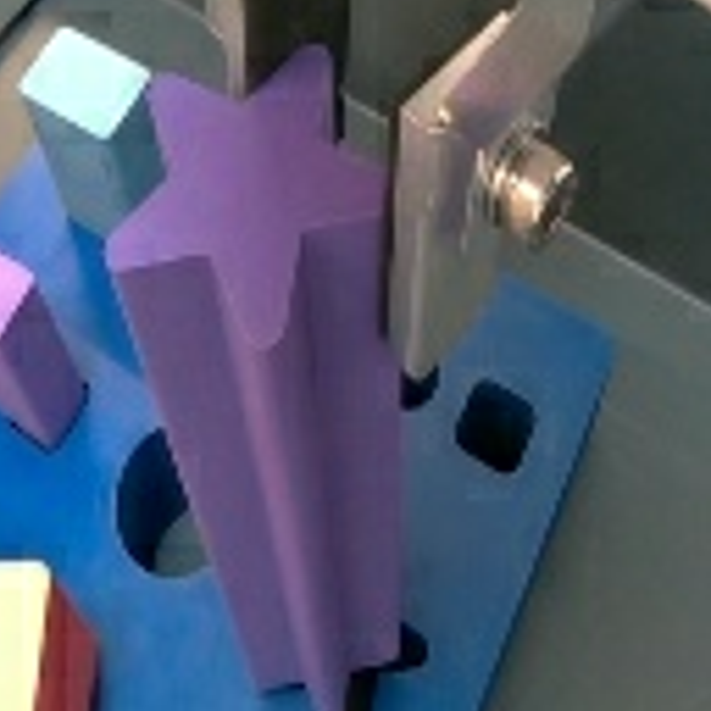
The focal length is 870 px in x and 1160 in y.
Question: I'd like the distance from the camera to the point at (x=608, y=230). I need it in centimetres. Leave out the unit.
Answer: 37.1

Question: Tell me the distance between the camera and the point at (x=647, y=347). I need it in centimetres. Leave out the unit.
Answer: 35.5

Question: In this picture, how far from the camera is the point at (x=608, y=69), in centimetres? Leave out the unit.
Answer: 33.0

Question: If I drew a straight line from the point at (x=569, y=652) to the point at (x=647, y=347), how long would it be, in centimetres? Leave out the unit.
Answer: 10.4

